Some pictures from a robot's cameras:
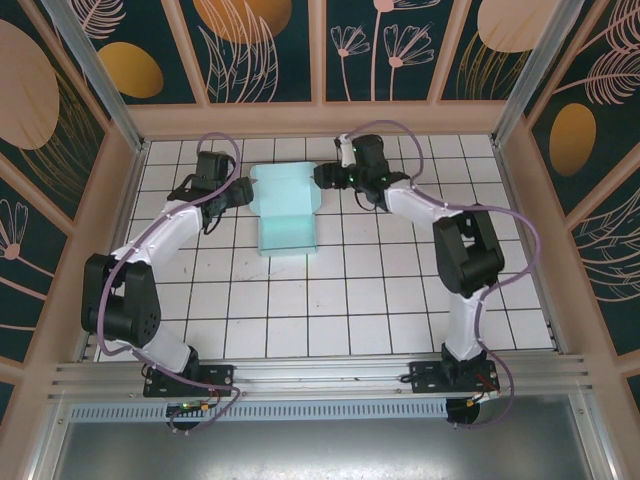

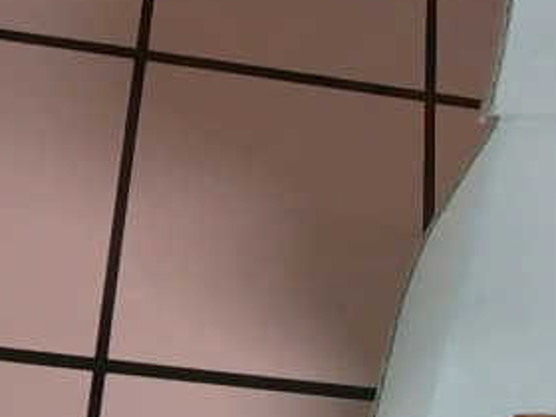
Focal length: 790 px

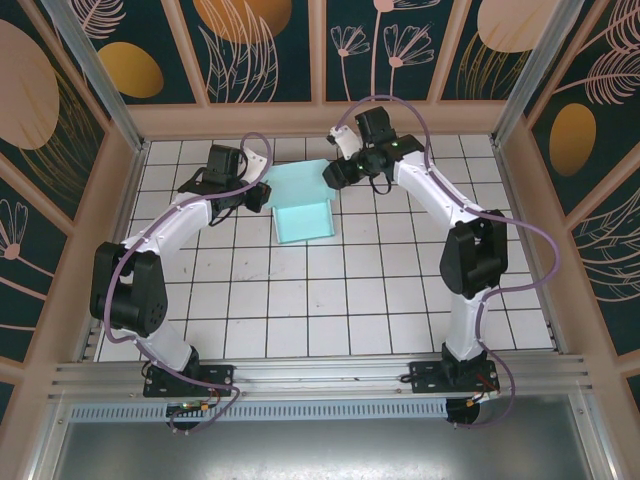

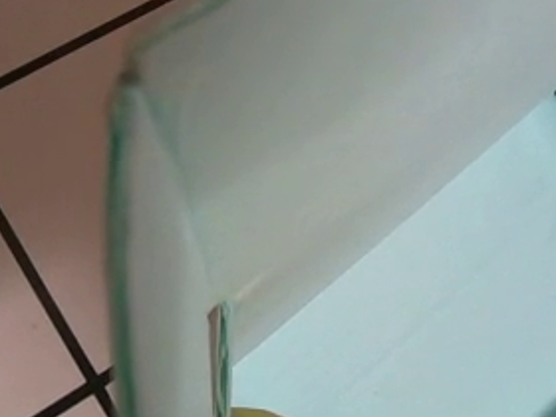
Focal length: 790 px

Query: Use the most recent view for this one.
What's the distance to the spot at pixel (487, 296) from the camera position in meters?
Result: 0.251 metres.
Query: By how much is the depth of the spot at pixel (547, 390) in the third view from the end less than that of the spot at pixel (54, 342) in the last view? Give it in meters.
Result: 0.037 metres.
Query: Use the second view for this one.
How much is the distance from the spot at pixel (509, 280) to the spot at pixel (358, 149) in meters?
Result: 0.096 metres.
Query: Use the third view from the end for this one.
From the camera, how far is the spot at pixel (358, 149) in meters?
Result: 0.264 metres.
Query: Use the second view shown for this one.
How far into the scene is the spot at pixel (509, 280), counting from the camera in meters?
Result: 0.178 metres.
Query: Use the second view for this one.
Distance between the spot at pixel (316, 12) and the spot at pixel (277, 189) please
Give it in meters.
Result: 0.066 metres.
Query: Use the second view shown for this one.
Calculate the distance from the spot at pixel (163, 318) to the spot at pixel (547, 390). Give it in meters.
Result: 0.107 metres.
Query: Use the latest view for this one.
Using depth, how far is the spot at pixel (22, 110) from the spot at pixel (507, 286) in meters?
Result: 0.164 metres.
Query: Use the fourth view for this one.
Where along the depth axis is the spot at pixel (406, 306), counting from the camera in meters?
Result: 0.243 metres.
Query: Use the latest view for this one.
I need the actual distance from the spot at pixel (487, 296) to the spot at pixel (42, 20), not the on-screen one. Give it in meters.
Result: 0.171 metres.
